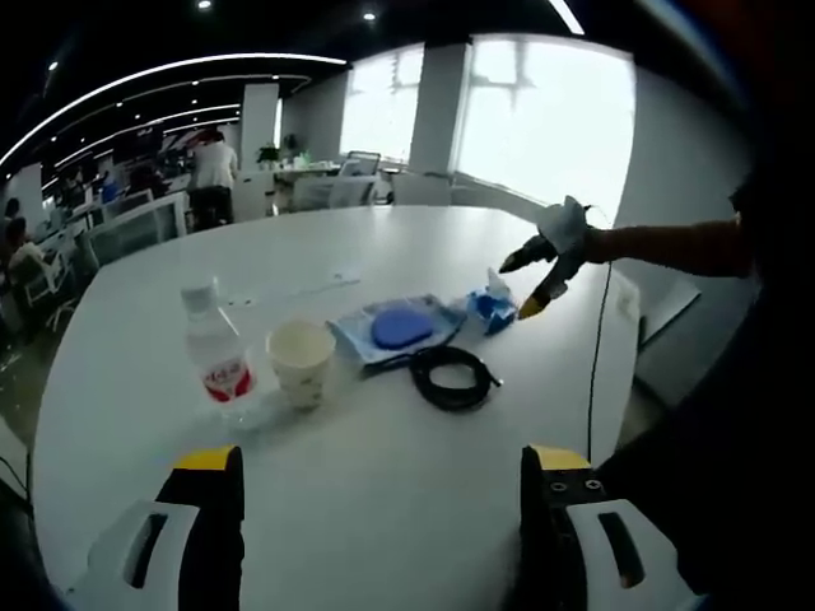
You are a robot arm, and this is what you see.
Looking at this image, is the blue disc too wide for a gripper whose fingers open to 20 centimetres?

No

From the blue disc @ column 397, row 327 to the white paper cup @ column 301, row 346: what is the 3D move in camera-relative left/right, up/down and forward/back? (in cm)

Left 10.8 centimetres, down 1.9 centimetres and back 12.1 centimetres

